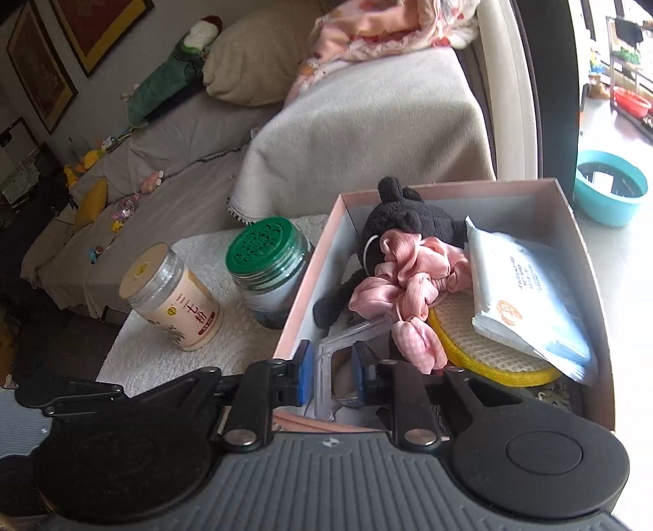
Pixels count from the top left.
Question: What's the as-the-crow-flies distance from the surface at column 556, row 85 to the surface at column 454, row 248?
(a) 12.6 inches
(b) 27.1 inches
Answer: b

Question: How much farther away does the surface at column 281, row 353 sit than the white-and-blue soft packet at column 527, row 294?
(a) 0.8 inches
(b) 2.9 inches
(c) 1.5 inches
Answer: c

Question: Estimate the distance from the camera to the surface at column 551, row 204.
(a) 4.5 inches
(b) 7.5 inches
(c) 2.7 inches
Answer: b

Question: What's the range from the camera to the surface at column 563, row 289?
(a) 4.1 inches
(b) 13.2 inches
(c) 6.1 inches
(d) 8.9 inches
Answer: c

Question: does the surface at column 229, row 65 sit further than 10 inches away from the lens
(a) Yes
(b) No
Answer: a

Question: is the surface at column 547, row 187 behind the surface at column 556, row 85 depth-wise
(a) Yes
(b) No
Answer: b

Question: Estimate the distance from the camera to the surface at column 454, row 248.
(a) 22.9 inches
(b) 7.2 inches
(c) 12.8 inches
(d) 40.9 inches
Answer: b

